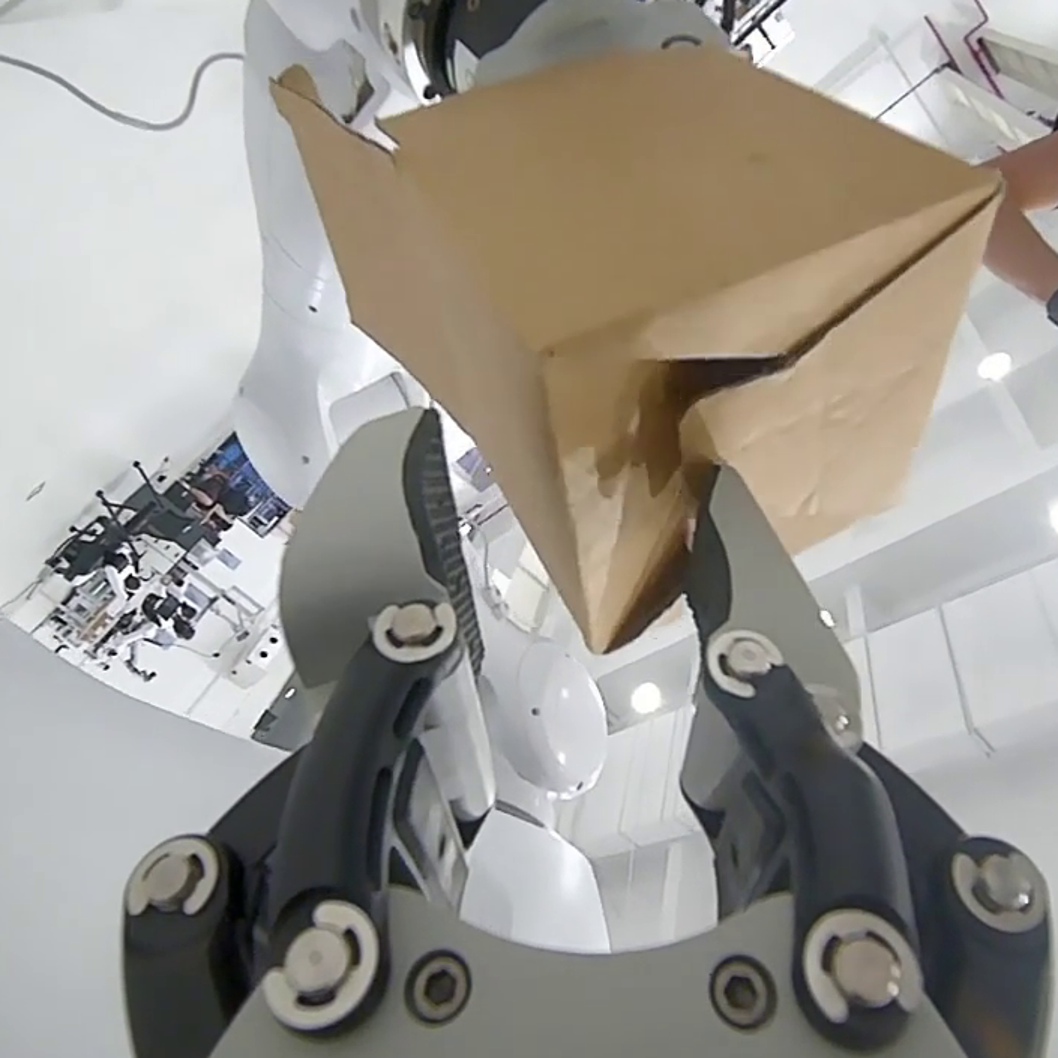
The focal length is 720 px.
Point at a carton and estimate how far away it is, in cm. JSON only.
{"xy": [646, 270], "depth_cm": 10.7}
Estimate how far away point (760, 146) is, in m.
0.129
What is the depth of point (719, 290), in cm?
10.3
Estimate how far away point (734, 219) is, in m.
0.115
